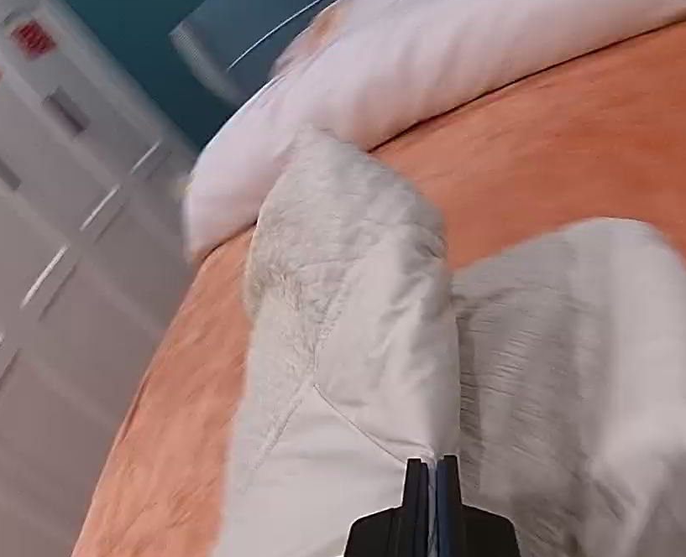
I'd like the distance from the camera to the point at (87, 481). About 1.32 meters
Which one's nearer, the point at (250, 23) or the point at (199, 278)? The point at (199, 278)
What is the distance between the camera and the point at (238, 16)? About 1.72 meters
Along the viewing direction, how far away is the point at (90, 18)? About 1.94 meters
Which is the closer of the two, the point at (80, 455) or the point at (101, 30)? The point at (80, 455)
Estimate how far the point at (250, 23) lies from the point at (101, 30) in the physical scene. About 0.82 meters
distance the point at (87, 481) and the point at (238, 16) About 1.62 meters
